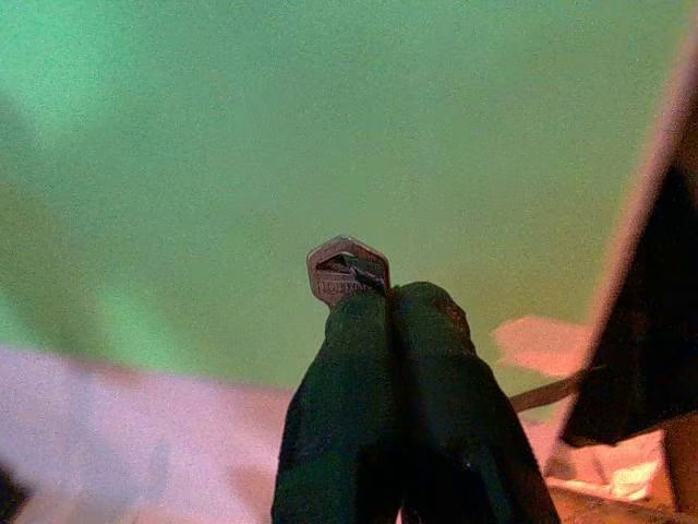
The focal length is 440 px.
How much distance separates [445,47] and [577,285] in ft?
0.38

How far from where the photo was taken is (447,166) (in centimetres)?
17.0

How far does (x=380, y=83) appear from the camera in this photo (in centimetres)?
15.5

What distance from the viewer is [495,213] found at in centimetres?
17.9

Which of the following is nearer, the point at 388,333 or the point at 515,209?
the point at 388,333

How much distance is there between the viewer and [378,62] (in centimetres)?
15.1

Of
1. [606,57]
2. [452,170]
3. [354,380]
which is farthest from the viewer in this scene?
[452,170]

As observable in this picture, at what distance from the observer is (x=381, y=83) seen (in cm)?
15.5

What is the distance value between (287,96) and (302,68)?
1.3cm

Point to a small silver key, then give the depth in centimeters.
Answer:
[346,269], 9.5 centimeters

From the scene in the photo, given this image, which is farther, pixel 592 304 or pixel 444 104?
pixel 592 304

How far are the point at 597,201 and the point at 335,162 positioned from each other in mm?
101

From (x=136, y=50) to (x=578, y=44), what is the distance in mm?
154

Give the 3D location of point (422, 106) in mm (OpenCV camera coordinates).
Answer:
(26, -53, 157)

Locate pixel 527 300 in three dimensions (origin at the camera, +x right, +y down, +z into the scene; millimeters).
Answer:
(82, 20, 204)

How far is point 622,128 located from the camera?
0.14m

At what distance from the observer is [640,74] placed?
133 mm

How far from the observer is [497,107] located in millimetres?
150
